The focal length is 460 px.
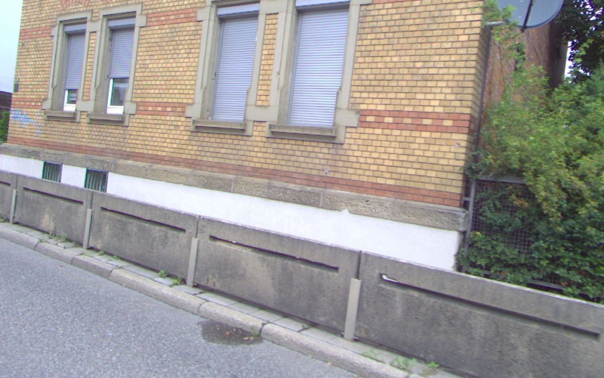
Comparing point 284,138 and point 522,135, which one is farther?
point 284,138

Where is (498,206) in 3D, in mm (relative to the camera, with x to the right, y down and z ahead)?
(2300, 193, 5182)

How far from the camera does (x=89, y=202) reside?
6.57m

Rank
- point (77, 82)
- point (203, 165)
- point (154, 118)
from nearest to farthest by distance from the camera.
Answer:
point (203, 165), point (154, 118), point (77, 82)

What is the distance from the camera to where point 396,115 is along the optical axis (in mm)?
5814

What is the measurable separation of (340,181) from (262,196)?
130 centimetres

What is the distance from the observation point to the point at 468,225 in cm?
534

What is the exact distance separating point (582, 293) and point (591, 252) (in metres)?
0.43

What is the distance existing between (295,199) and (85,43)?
6414 mm

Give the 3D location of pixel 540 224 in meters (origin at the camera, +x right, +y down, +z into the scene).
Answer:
(2.65, 0.38, 4.92)

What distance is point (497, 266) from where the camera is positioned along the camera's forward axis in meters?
5.13

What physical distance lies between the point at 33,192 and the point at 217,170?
9.45ft

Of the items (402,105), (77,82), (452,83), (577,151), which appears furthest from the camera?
(77,82)

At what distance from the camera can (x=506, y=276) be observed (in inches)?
198

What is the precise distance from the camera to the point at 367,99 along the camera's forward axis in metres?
6.07

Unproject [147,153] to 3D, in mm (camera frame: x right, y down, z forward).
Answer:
(-2860, -634, 8633)

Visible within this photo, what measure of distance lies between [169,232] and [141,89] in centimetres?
420

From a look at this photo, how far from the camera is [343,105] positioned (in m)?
6.27

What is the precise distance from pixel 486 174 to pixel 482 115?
85 cm

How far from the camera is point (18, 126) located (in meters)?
11.4

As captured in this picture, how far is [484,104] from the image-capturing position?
566cm

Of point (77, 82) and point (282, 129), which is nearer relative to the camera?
point (282, 129)
